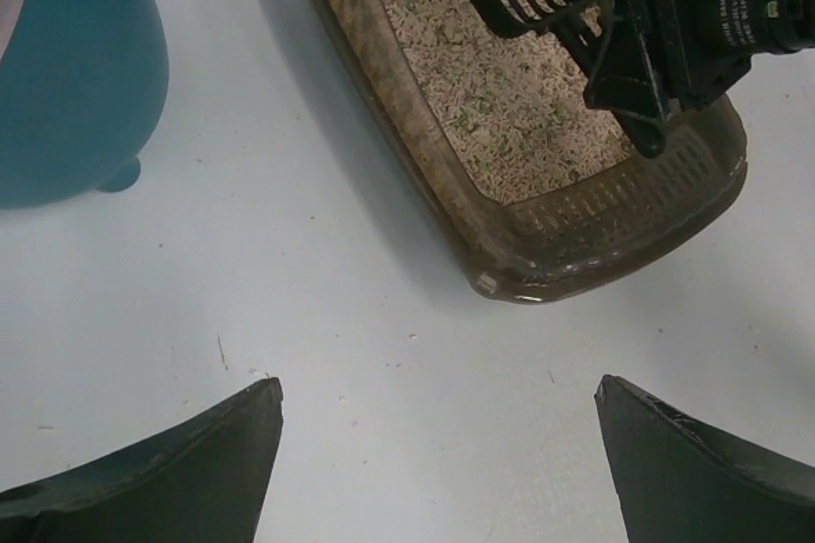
lateral delta fingertips to the litter box at pixel (x=554, y=245)
Give it in inches. Reply in plain English. My estimate is 2.9 inches to the right.
The litter box at pixel (x=554, y=245) — how far ahead of the fingertips along the approach axis in inches? Reply in plain English. About 7.1 inches.
Distance from the jaw tips to the round teal bin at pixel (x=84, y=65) along the approach axis in inches? Reply in plain English. The round teal bin is 7.4 inches ahead.
Left or right: which way must the jaws travel to line up with the round teal bin? Reply in plain English. That's left.
